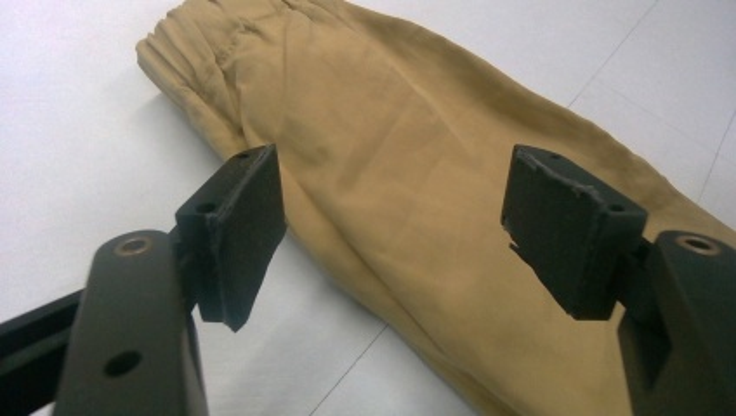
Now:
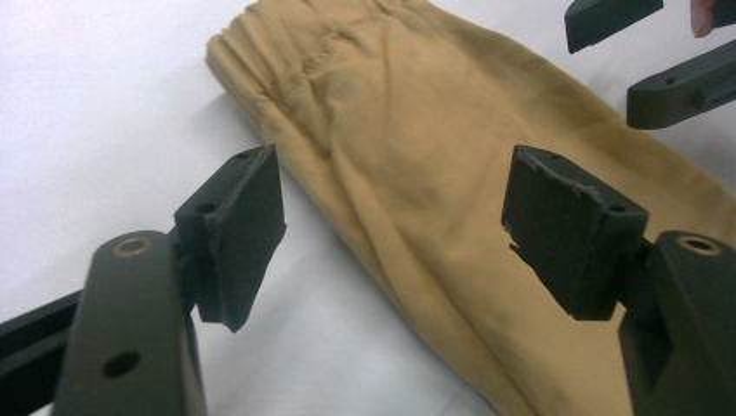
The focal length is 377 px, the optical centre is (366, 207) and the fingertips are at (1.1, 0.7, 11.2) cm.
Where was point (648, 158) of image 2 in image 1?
[547, 118]
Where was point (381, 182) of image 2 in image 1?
[283, 148]
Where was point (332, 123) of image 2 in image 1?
[240, 103]
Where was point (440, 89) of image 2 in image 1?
[334, 66]
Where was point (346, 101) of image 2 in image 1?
[249, 83]
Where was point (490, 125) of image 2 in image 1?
[388, 96]
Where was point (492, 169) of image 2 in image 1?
[389, 131]
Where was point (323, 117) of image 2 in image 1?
[235, 99]
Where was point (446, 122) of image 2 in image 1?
[342, 94]
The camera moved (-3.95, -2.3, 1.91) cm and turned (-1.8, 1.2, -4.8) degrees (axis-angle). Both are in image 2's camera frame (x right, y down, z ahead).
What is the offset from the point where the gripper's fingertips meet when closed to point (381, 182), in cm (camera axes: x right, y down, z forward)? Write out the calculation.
Same point in image 1: (283, 148)
Lens distortion: small
Corrected for the turn = (283, 148) rotated by (1.8, -1.2, 4.8) degrees = (280, 128)
Disparity in x = 280 - 381 = -101 px
Pixels from centre = 280 - 366 = -86 px
Depth = (focal length * move right - pixels from centre * move ahead) / disparity = (377 * (-3.95) - (-86) * 1.91) / (-101) = (-1489.15 - (-164.26)) / (-101) = -1324.89 / (-101) = 13.1 cm
Right of the camera = (x - centre x) * depth / focal length = (381 - 366) * 13.1 / 377 = 0.5 cm
Down from the camera = (y - centre y) * depth / focal length = (182 - 207) * 13.1 / 377 = -0.9 cm
From the fingertips = (right, down, depth) - fingertips = (0.5, -0.9, 13.1) - (1.1, 0.7, 11.2) = (-0.6, -1.6, 1.9) cm
Between the fingers? no
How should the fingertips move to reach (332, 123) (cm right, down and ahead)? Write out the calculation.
Same point in image 1: (240, 103)
Lens distortion: small
Corrected for the turn = (240, 103) rotated by (1.8, -1.2, 4.8) degrees = (240, 79)
Disparity in x = 240 - 332 = -92 px
Pixels from centre = 240 - 366 = -126 px
Depth = (focal length * move right - pixels from centre * move ahead) / disparity = (377 * (-3.95) - (-126) * 1.91) / (-92) = (-1489.15 - (-240.66)) / (-92) = -1248.49 / (-92) = 13.6 cm
Right of the camera = (x - centre x) * depth / focal length = (332 - 366) * 13.6 / 377 = -1.2 cm
Down from the camera = (y - centre y) * depth / focal length = (123 - 207) * 13.6 / 377 = -3.0 cm
From the fingertips = (right, down, depth) - fingertips = (-1.2, -3.0, 13.6) - (1.1, 0.7, 11.2) = (-2.3, -3.7, 2.4) cm
Between the fingers? no
